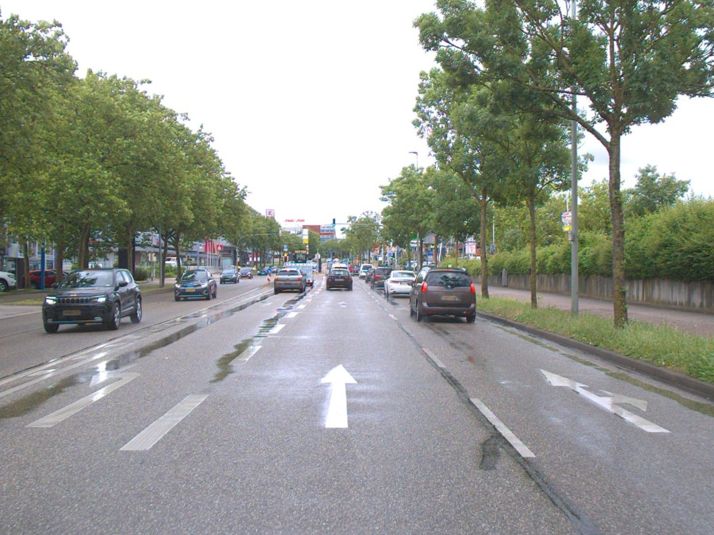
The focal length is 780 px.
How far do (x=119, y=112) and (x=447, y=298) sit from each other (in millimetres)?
24763

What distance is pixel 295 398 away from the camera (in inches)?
367

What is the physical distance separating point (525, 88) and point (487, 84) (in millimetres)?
858

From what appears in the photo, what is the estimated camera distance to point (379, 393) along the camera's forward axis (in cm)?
986

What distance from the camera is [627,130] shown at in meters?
16.4

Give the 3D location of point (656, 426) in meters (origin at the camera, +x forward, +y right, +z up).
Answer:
(7.81, 3.02, -1.54)

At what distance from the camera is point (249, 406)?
884 centimetres

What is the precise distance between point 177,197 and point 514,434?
38748 millimetres

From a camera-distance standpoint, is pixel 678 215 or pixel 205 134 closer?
pixel 678 215

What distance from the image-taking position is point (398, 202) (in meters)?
50.0

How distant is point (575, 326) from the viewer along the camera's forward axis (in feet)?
58.6

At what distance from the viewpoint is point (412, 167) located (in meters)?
56.3

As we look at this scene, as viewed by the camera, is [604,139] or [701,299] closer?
[604,139]

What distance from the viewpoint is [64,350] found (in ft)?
49.9

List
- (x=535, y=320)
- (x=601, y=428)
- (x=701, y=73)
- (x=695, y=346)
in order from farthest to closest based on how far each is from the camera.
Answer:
(x=535, y=320)
(x=701, y=73)
(x=695, y=346)
(x=601, y=428)

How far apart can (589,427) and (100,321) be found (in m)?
14.9

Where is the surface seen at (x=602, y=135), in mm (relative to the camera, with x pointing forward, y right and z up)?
(16248, 5171, 2661)

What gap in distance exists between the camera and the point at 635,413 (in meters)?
8.49

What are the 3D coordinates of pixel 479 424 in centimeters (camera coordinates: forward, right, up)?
(786, 124, -152)

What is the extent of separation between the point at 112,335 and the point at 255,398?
10240 millimetres

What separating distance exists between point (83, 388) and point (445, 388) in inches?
186

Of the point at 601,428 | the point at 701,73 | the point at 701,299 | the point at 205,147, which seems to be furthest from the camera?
the point at 205,147

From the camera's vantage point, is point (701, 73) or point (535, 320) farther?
point (535, 320)
